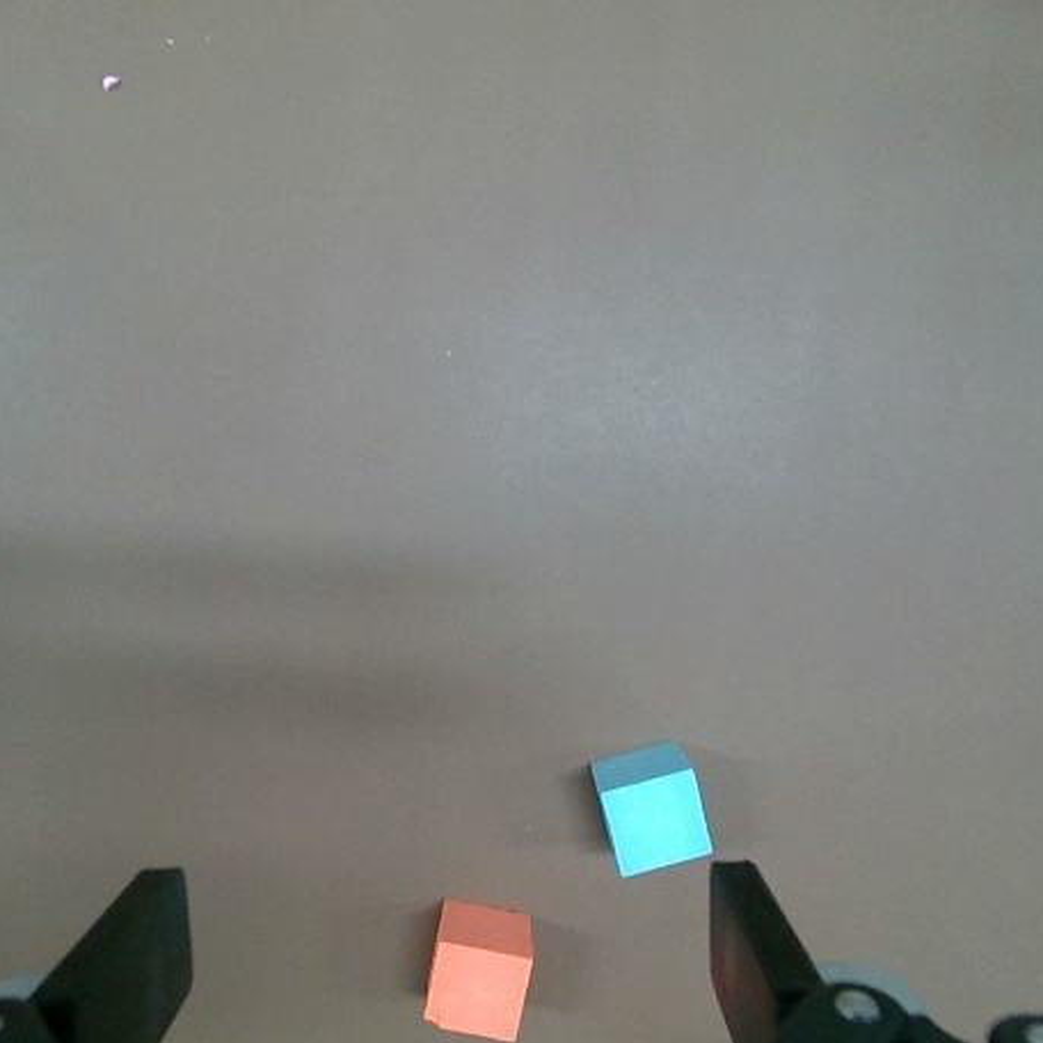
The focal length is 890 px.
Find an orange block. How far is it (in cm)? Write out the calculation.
Pixel: (483, 948)
Endpoints: (432, 961), (527, 979)
Size in the image = √((527 - 432)² + (979 - 961)²) = 97 px
True size ≈ 6.2 cm
Distance from the camera = focal length × true size / size in the image = 890 × 6.2 / 97 = 56.9 cm
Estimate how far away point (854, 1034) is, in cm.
9.9
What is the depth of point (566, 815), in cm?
61.4
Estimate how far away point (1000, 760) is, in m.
0.618
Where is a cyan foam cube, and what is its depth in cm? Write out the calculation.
Pixel: (650, 799)
Endpoints: (637, 751), (669, 866)
Size in the image = √((669 - 637)² + (866 - 751)²) = 119 px
True size ≈ 7.5 cm
Distance from the camera = focal length × true size / size in the image = 890 × 7.5 / 119 = 56.1 cm
